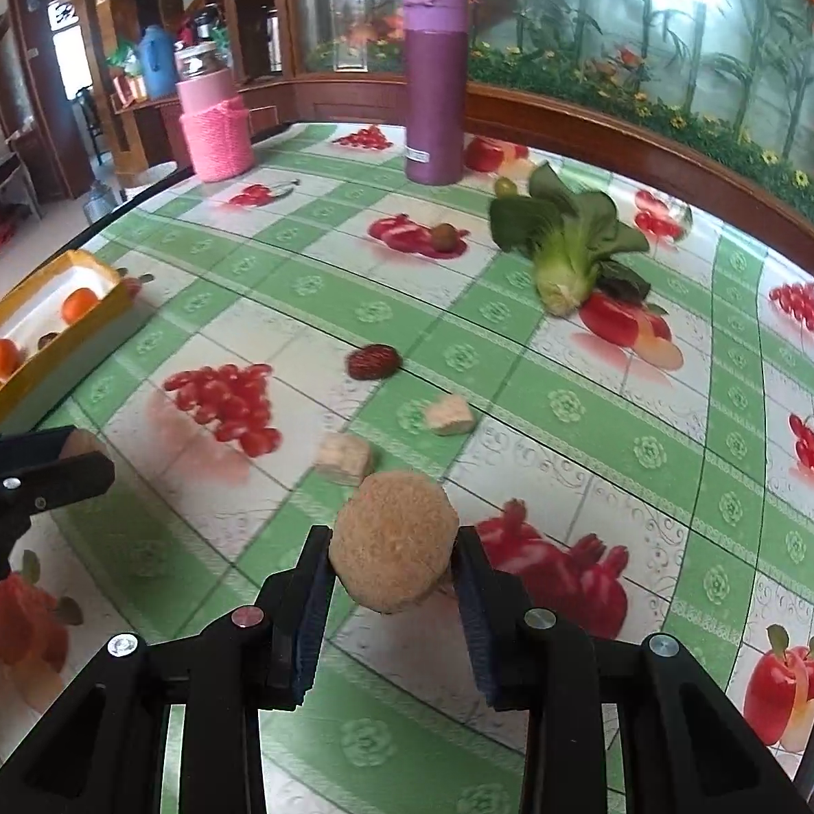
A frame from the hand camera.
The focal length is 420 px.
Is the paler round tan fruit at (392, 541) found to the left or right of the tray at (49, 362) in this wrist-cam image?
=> Right
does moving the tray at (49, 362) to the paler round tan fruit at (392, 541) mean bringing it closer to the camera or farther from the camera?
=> Closer
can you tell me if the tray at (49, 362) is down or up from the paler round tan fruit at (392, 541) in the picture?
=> Up
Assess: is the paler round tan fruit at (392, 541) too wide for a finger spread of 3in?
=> No
